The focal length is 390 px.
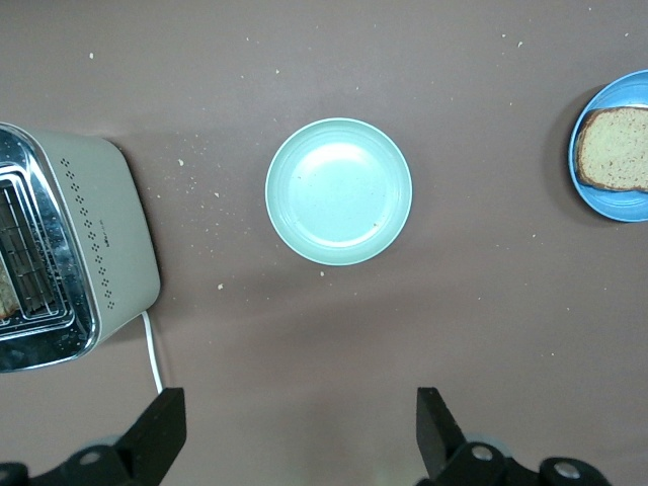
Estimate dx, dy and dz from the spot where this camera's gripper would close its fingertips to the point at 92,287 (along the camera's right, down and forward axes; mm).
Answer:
(-233, -21, 240)

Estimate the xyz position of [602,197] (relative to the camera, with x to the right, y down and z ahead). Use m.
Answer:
(0.387, -0.069, 0.545)

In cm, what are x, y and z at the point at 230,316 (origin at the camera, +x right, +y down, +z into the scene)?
(-14.6, 10.4, 58.9)

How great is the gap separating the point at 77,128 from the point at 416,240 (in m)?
0.500

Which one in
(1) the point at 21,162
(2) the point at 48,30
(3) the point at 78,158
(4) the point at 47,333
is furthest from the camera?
(2) the point at 48,30

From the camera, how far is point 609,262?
22.65 inches

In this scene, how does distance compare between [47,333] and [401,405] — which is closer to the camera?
[47,333]

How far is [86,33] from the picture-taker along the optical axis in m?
0.514

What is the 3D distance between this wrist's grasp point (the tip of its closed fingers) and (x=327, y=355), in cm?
45.0

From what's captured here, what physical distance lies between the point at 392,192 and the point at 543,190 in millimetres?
218

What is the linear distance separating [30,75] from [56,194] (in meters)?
0.266

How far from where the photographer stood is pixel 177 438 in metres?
0.144

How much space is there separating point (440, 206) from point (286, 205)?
0.220 metres

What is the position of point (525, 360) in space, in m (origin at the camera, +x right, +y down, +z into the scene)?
(0.308, 0.177, 0.605)

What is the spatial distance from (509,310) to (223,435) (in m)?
0.491

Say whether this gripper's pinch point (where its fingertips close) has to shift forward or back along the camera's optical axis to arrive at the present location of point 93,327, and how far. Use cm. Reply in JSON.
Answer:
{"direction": "forward", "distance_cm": 24.1}

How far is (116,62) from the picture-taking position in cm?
52.0

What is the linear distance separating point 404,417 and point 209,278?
0.375 m

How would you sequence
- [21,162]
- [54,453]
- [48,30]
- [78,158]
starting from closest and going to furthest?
[21,162] < [78,158] < [48,30] < [54,453]

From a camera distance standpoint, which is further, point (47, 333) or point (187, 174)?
point (187, 174)

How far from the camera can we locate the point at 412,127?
53.8 cm

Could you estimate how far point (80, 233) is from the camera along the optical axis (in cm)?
40.0

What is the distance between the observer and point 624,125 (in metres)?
0.511

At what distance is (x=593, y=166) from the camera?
1.715ft

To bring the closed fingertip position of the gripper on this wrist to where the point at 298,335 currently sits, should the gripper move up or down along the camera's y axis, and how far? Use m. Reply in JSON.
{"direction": "down", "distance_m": 0.072}

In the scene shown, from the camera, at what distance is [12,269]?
39.7 centimetres

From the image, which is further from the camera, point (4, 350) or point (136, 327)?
point (136, 327)
